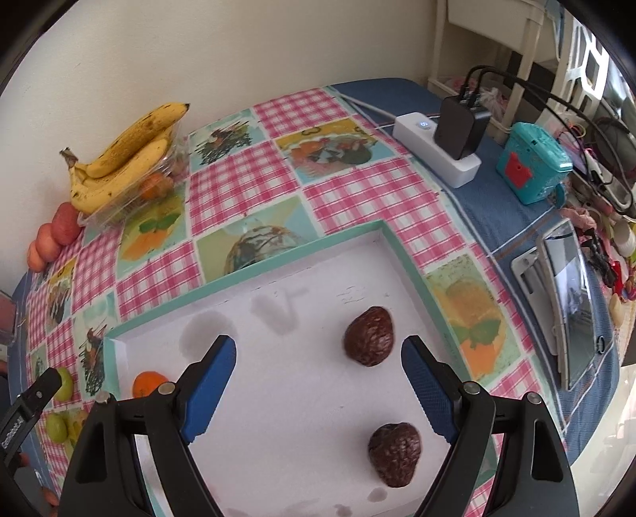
Say the depth of the power strip located at (435, 151).
[a] 43.1 cm [b] 22.6 cm [c] 82.2 cm [d] 11.8 cm
b

I need the actual distance from the power strip located at (435, 151) to the tray located at (254, 274), not the on-screen one.
[a] 23.2 cm [b] 15.1 cm
a

From the spot at pixel (258, 382), how far is the spot at pixel (332, 404)?
[a] 11.6 cm [b] 5.9 cm
b

Which of the spot at pixel (331, 75) and the spot at pixel (296, 440) is the camera farther from?
[a] the spot at pixel (296, 440) [b] the spot at pixel (331, 75)
b

distance camera the tray located at (254, 274)
[a] 19.0 cm [b] 13.5 cm
a

Please give distance of the spot at pixel (510, 230) from the spot at pixel (331, 75).
[a] 38.9 cm [b] 71.1 cm
a

